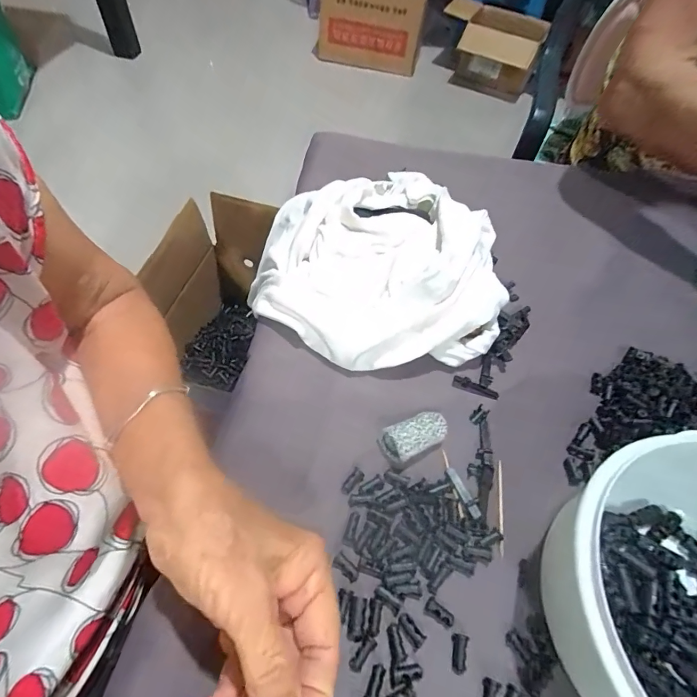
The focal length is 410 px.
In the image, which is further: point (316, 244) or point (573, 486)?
point (316, 244)

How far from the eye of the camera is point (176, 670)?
0.765ft

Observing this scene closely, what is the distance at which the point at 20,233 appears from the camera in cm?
20.3

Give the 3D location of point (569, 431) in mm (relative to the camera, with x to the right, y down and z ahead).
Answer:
(162, 61, 301)

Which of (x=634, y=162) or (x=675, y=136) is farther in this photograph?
(x=634, y=162)

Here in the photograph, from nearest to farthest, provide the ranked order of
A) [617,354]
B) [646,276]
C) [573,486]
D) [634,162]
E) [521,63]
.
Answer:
[573,486] < [617,354] < [646,276] < [634,162] < [521,63]

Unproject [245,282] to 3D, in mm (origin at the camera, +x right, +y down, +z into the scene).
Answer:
(-225, -145, 895)

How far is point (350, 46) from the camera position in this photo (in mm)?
1664

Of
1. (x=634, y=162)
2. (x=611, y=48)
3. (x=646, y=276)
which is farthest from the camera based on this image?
(x=611, y=48)

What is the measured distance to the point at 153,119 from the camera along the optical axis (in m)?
1.922

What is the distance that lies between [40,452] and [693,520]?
0.379 m

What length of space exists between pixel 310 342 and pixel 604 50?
2.099 ft

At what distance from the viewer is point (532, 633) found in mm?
231

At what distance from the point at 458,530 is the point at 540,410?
11.5 centimetres

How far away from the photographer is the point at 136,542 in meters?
0.275

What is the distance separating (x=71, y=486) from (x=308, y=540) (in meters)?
0.129

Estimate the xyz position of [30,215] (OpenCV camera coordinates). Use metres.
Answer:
(-0.161, -0.067, 0.207)

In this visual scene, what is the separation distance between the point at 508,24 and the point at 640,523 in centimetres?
173.2

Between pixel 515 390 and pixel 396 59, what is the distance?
174.7 centimetres

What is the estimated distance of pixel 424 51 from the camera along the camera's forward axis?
5.663 ft

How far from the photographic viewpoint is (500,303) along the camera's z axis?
0.318 m

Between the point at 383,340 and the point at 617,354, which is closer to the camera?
the point at 383,340

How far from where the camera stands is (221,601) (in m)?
0.174
